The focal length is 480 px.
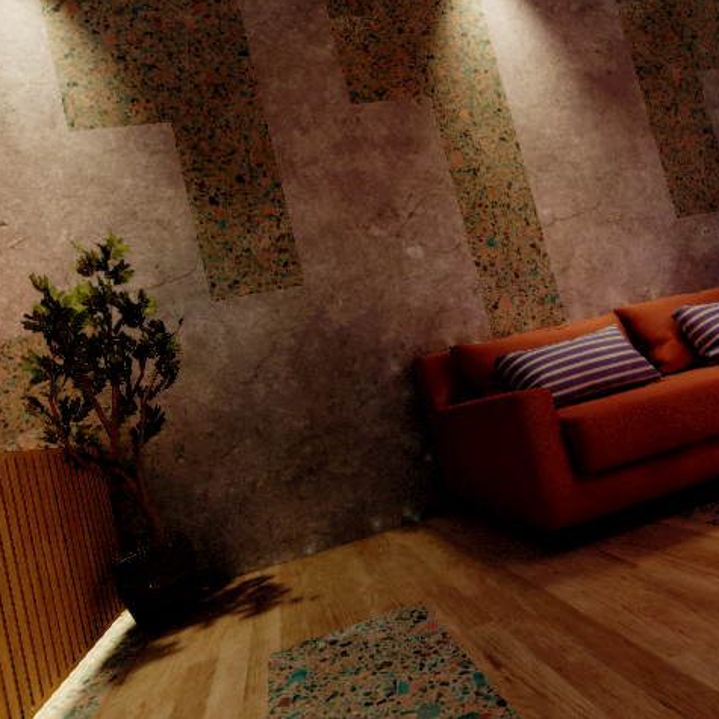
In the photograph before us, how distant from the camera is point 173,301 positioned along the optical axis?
2558 mm

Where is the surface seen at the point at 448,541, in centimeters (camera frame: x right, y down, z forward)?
(40, 82, 212)

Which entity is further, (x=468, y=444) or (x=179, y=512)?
(x=179, y=512)

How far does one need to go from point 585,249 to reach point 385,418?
1673 mm

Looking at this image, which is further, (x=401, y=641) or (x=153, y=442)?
(x=153, y=442)

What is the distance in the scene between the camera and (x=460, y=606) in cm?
145

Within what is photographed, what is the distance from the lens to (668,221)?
3162 mm

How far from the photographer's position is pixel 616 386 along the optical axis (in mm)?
2158

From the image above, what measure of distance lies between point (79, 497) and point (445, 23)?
3.32 m

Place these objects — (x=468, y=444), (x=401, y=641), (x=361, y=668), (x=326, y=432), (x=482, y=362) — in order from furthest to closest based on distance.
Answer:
(x=326, y=432), (x=482, y=362), (x=468, y=444), (x=401, y=641), (x=361, y=668)

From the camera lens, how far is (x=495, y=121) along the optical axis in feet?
9.99

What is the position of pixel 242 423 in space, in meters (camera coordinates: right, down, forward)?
(-0.60, 0.34, 2.52)

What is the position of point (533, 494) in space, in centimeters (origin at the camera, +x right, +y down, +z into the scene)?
(61, 48, 165)

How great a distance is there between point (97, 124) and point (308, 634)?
265cm

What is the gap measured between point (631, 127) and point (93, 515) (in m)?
3.85

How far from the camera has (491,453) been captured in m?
1.92

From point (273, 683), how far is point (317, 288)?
190cm

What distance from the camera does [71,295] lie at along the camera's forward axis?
198cm

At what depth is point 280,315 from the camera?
2.64 meters

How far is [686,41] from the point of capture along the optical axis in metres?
3.40

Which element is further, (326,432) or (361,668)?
(326,432)

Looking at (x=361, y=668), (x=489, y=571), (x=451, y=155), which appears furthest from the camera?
(x=451, y=155)

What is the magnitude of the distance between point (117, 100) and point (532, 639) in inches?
121
